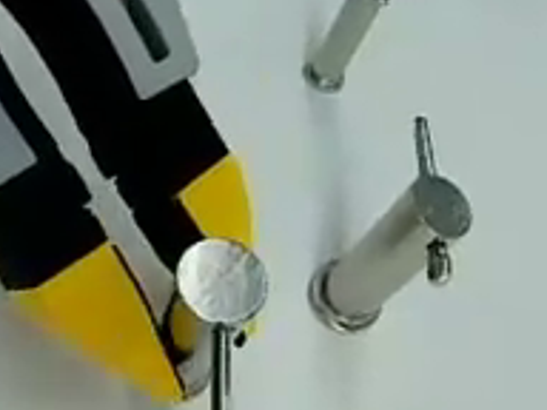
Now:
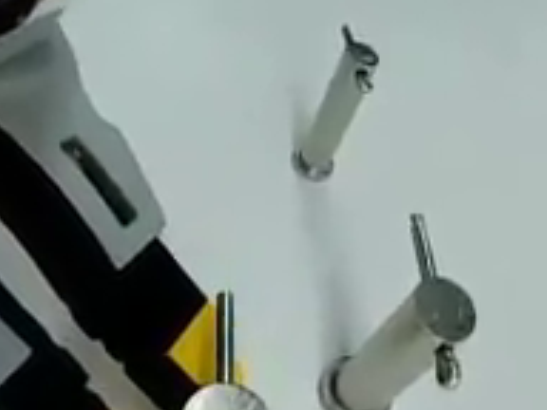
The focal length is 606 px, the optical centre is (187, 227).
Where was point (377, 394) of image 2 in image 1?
[367, 296]
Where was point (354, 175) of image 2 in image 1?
[363, 92]
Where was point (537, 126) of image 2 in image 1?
out of view
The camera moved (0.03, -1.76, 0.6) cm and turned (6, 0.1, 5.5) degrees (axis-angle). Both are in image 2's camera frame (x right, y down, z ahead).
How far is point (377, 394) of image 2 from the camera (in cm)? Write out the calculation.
Same point in image 1: (367, 296)
Lens distortion: too large to triangulate
Depth ≈ 17.2 cm
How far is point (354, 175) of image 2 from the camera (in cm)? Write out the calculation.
Same point in image 1: (363, 92)
Lens distortion: too large to triangulate
Depth ≈ 25.6 cm
